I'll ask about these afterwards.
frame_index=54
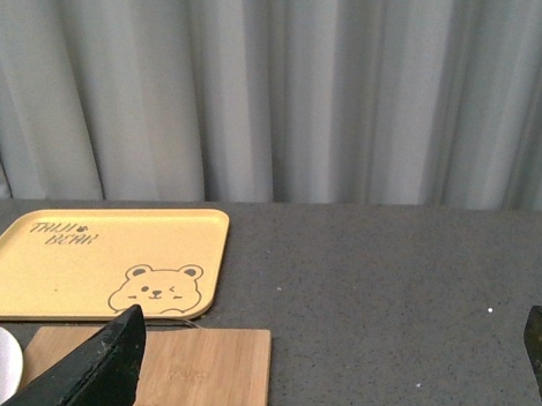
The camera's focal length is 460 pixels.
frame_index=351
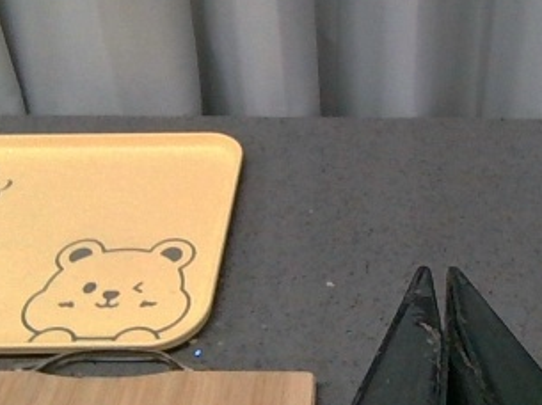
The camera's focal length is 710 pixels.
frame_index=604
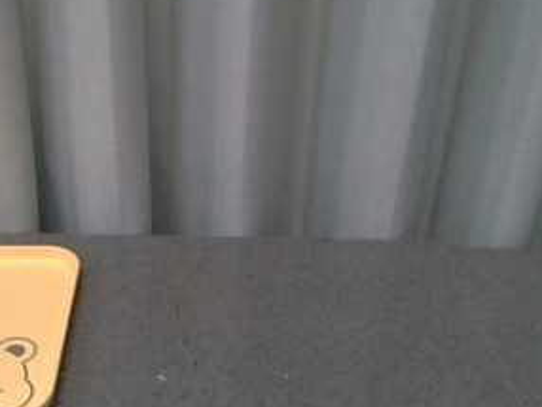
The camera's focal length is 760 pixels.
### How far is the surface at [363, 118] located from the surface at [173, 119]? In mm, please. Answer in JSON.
{"result_mm": 172}

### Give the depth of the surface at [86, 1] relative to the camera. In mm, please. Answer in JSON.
{"result_mm": 619}

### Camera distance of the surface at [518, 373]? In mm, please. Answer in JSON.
{"result_mm": 565}

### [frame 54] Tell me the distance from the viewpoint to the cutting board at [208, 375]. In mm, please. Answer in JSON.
{"result_mm": 415}

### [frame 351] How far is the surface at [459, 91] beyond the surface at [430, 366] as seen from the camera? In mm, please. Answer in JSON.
{"result_mm": 573}

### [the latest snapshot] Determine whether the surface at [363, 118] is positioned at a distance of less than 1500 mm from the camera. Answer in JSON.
{"result": true}

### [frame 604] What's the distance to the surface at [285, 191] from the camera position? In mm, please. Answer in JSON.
{"result_mm": 748}

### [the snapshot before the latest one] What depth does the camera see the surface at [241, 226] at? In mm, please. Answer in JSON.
{"result_mm": 530}

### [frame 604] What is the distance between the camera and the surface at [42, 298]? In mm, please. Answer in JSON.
{"result_mm": 603}

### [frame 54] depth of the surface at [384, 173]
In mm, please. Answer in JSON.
{"result_mm": 719}

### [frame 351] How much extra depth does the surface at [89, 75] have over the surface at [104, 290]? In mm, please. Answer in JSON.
{"result_mm": 162}

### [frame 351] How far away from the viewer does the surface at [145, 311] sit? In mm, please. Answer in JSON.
{"result_mm": 465}

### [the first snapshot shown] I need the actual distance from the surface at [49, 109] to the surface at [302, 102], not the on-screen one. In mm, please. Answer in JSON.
{"result_mm": 358}

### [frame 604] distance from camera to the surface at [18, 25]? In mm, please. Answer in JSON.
{"result_mm": 634}

